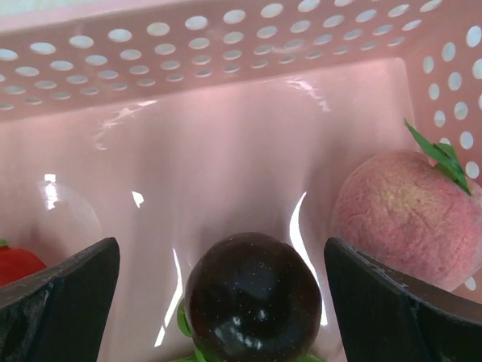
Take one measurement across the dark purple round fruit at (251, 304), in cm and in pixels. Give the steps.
True span ≈ 5.6 cm
Edge pixels: (189, 325), (315, 283)
Span in pixels = √((315 - 189)² + (325 - 283)²) = 133 px
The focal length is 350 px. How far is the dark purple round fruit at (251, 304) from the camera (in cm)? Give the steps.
Depth = focal length · true span / span in pixels = 350 · 5.6 / 133 = 14.7 cm
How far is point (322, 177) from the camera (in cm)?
20.3
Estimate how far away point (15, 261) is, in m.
0.170
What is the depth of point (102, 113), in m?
0.199
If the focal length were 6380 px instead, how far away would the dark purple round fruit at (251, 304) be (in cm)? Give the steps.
Depth = focal length · true span / span in pixels = 6380 · 5.6 / 133 = 268.6 cm
